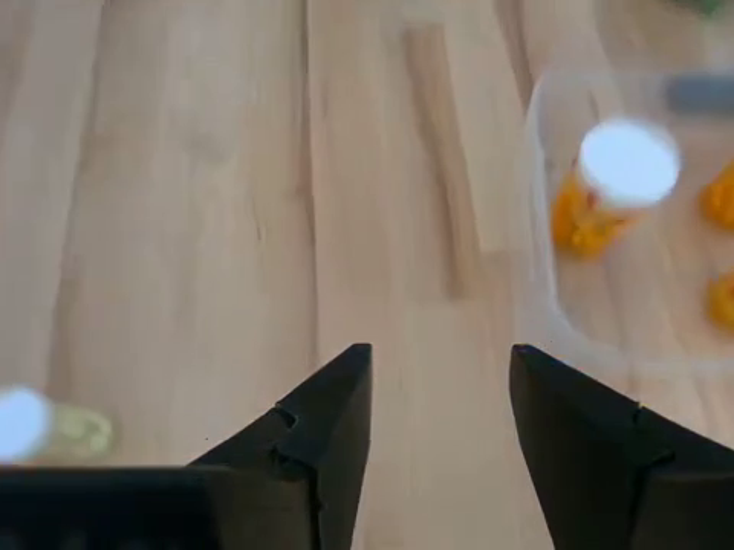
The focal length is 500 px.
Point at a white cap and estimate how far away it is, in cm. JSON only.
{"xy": [629, 162], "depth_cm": 22.6}
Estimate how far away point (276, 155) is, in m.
0.30
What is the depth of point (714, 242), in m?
0.29
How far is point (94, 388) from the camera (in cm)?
24.9
